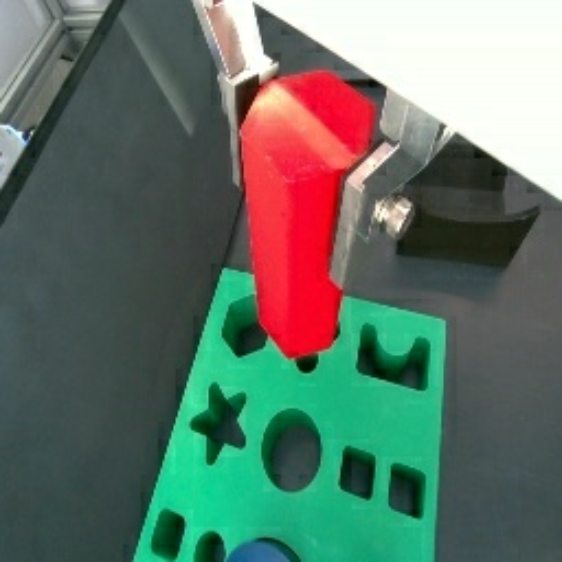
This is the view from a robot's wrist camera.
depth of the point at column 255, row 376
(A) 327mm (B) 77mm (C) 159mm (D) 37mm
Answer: A
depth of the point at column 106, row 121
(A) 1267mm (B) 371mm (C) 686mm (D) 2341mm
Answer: B
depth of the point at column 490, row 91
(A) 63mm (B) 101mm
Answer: A
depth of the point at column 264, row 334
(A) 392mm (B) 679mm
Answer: A
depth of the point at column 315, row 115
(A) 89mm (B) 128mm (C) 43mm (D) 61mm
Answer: B
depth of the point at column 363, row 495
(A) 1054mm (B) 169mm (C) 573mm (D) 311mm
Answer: D
